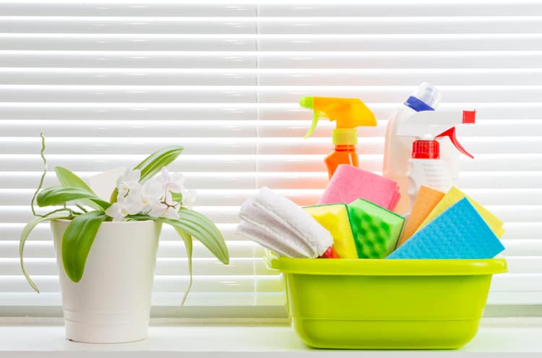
Operator: Can I get the width of the white flower pot? Round it. Don't use digits.
Robot: twelve centimetres
Operator: How wide does the hand have to open to take the rolled white towel? Round it. Don't use digits.
Robot: six centimetres
Operator: Could you tell me how far apart the blue cleaning cloth at [452, 236] and the white flower pot at [111, 283] really are? Round it. Don't use digits.
Robot: forty-three centimetres
Operator: Checking: how far is the white flower pot from my camera right now? Round it. Don't use digits.
Robot: one hundred twenty-seven centimetres
Operator: will need to grip the spray bottle with red trigger at [431, 148], how wide is it
Round it. Don't use digits.
Robot: ten centimetres
Operator: Find the distance between the blue cleaning cloth at [452, 236] and the camera. Round it. Don't use digits.
Robot: one hundred twenty-three centimetres
